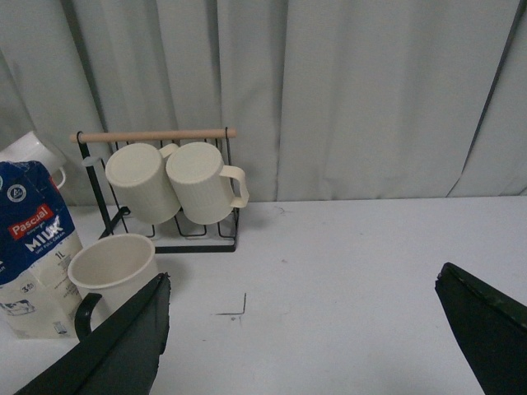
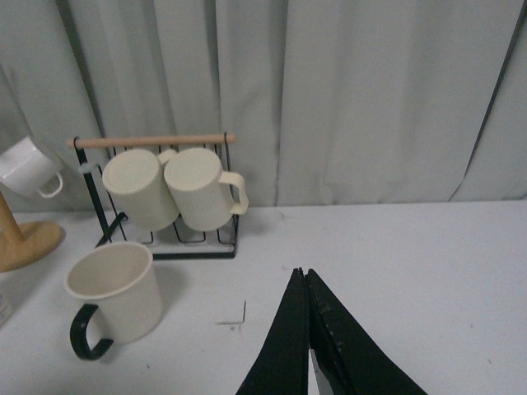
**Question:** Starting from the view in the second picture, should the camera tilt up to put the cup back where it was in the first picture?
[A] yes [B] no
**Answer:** [B]

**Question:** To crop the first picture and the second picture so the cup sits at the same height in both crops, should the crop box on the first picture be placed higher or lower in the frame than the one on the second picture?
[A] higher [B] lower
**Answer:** [A]

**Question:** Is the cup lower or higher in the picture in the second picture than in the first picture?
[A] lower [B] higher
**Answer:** [A]

